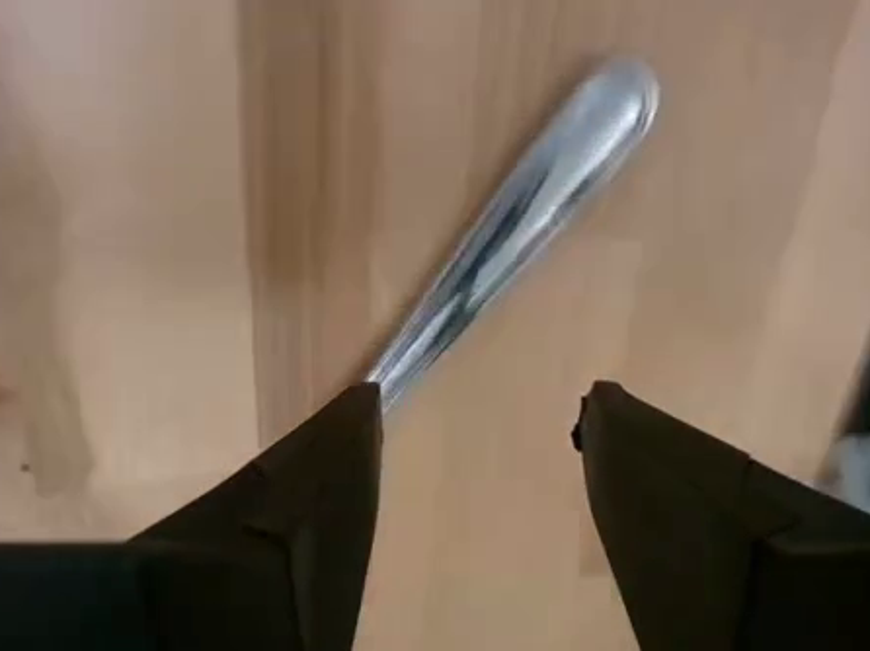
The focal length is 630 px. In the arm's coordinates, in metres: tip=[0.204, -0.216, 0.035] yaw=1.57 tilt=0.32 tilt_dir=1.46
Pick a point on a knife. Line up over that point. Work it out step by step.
Knife: pixel (512, 232)
Spot straight below the gripper: (422, 333)
Offset right in the picture ≈ 0.020 m
Offset up in the picture ≈ 0.022 m
Picture right, in the arm's axes = (cos(yaw), sin(yaw)) = (cos(1.57), sin(1.57)) = (0.001, 1.000)
Picture up, in the arm's axes = (-sin(yaw), cos(yaw)) = (-1.000, 0.001)
Move = offset right · picture right + offset up · picture up = 0.020 · (0.001, 1.000) + 0.022 · (-1.000, 0.001) = (-0.022, 0.020) m
Target = tip + move = (0.204, -0.216) + (-0.022, 0.020) = (0.182, -0.196) m
Length of the move = √((-0.022)² + 0.020²) = 0.030 m
Lined up before the move (within 0.02 m)? 0.030 ≥ 0.02, so no
